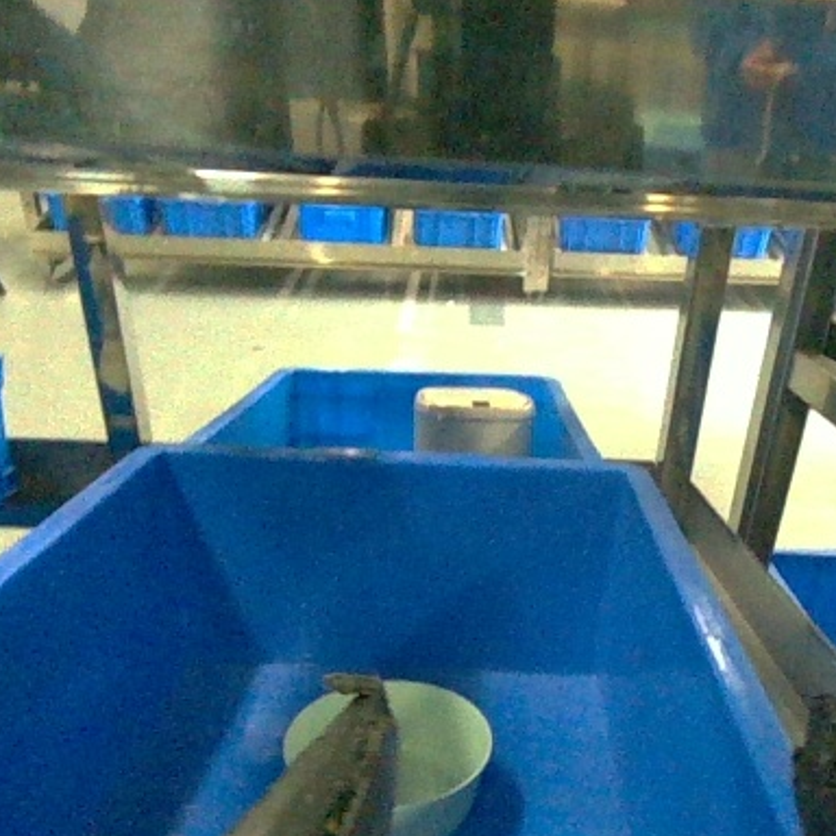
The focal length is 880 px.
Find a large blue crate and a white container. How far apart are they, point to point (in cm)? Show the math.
Large blue crate: pixel (297, 410), depth ≈ 99.5 cm
White container: pixel (486, 421), depth ≈ 90.4 cm
Offset in the image plane ≈ 21.9 cm
Depth offset = 99.5 - 90.4 = 9.1 cm
Distance = sqrt(offset in the image plane^2 + depth offset^2) = sqrt(21.9^2 + 9.1^2) = 23.7 cm
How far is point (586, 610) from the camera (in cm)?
64.0
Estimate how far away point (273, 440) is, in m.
0.89
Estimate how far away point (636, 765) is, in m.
0.50
